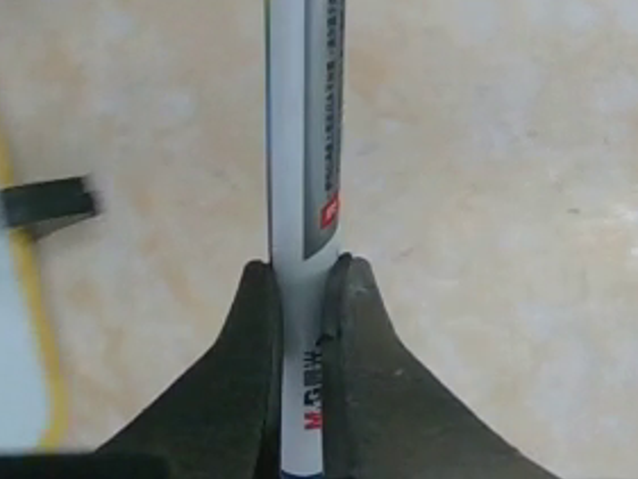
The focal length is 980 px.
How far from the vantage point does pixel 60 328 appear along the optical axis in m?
0.357

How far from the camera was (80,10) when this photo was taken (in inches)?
13.87

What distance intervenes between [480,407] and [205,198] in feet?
0.400

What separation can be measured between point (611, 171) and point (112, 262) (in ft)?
0.592

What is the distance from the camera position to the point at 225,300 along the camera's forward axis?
0.354m

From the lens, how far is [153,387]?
357mm

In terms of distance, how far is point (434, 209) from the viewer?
1.144 feet

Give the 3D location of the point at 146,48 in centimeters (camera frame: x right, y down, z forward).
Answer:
(-6.3, -6.9, 35.2)

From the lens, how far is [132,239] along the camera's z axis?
355mm

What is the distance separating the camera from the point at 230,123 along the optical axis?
13.82 inches

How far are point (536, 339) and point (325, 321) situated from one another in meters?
0.243

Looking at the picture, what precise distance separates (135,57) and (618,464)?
22.3 centimetres

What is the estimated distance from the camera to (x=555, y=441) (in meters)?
0.350

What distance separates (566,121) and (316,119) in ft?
0.774

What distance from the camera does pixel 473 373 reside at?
35.0 cm

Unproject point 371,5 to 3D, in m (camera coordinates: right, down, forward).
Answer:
(0.019, -0.084, 0.347)

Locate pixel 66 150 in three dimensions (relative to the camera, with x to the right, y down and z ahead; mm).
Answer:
(-92, -32, 355)

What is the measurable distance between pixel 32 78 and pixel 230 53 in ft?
0.240
